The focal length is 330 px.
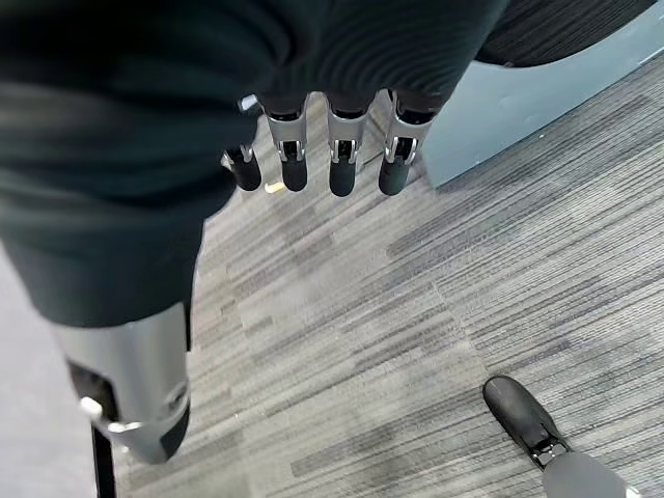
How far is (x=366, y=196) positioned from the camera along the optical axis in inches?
31.15

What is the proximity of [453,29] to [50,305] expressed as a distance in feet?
0.313

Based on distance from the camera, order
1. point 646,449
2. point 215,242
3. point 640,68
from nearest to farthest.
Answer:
point 646,449, point 640,68, point 215,242

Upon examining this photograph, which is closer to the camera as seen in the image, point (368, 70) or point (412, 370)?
point (368, 70)

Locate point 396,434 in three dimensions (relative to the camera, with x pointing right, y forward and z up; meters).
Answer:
(0.152, 0.622, -0.319)

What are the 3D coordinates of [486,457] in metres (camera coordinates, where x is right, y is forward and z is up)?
(0.278, 0.542, -0.315)

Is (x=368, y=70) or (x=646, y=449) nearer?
(x=368, y=70)

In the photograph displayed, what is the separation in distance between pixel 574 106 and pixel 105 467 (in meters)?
1.397

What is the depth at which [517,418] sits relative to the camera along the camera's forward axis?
1.733 ft

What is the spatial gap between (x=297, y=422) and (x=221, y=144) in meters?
0.760

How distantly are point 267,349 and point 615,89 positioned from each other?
0.885 m

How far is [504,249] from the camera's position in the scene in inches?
24.01

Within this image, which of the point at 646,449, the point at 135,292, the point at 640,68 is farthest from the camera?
the point at 640,68

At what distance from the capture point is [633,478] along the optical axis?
0.454m

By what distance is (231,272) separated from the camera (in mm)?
940

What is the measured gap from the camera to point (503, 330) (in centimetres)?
58.0

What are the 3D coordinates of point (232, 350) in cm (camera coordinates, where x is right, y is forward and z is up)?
(-22.0, 86.3, -22.4)

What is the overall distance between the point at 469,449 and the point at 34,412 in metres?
1.027

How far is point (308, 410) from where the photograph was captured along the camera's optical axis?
2.355 feet

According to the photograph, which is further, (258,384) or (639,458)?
(258,384)

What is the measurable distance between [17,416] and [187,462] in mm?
432

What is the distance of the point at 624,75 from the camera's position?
55.3cm

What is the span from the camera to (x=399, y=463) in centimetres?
60.6
